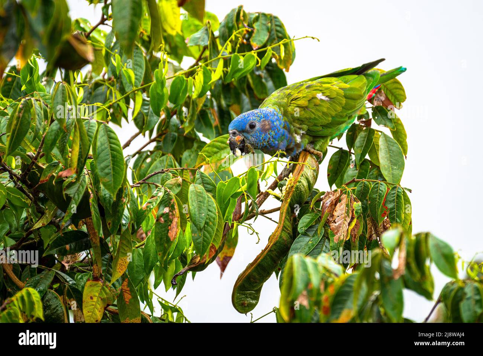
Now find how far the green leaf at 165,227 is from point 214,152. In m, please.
roughly 0.259 m
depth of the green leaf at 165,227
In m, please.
Roughly 0.739 m from the viewpoint.
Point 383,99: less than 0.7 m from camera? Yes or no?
no
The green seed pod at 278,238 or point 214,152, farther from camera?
I think point 214,152.
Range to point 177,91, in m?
About 0.866 m.
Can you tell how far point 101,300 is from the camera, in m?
That's 0.779 m.
